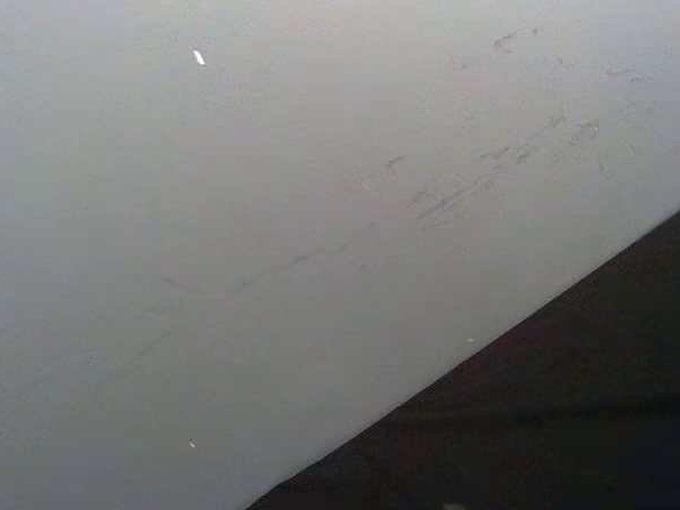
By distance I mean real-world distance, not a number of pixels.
The direct distance between the spot at (270, 401) and the spot at (491, 32) works out to 42.7 cm.
Looking through the camera, the spot at (270, 401) is about 44.5 cm away.
The image puts the spot at (409, 269) at a depth of 46.5 cm.
Of the spot at (38, 325) and the spot at (491, 32), the lower depth value goes to the spot at (38, 325).
Looking through the camera, the spot at (16, 321) is about 36.3 cm away.
The camera is separated from the spot at (10, 194) by 34.5 cm.
As the crow flies, the spot at (10, 194) to the spot at (64, 88) is 9.1 cm.
